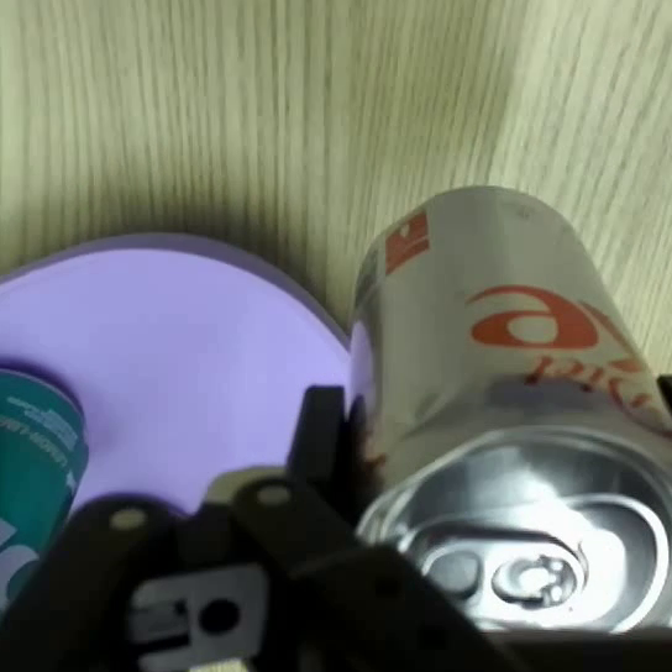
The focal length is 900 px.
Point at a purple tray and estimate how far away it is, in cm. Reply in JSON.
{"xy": [158, 320], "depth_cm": 29.8}
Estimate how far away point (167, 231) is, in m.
0.281
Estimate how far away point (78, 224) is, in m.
0.280
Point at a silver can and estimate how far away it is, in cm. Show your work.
Position in the image: (537, 483)
Edges: (360, 421), (662, 401)
Apparent span = sqrt((662 - 360)^2 + (421 - 401)^2) = 303 px
Real span ≈ 4.7 cm
Distance from the camera = focal length * real span / apparent span = 900 * 4.7 / 303 = 14.0 cm
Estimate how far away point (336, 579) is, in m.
0.093
